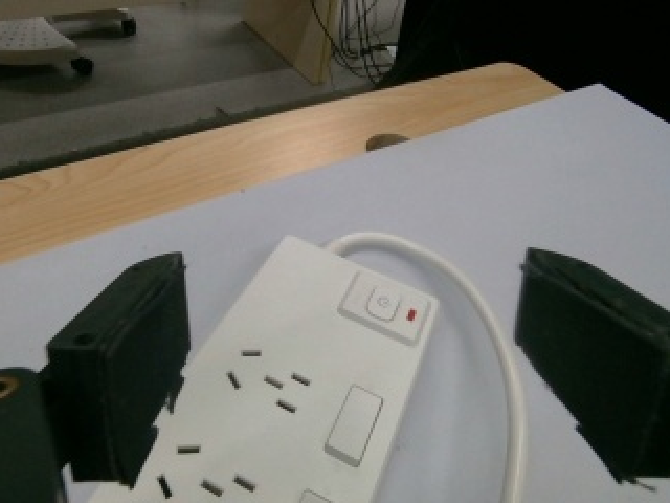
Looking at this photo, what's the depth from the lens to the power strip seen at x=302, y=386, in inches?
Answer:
7.2
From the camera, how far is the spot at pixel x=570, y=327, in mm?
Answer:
86
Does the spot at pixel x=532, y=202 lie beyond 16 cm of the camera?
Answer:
Yes.
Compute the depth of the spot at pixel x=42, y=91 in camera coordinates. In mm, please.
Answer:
1402
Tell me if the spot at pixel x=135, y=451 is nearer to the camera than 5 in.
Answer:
Yes.
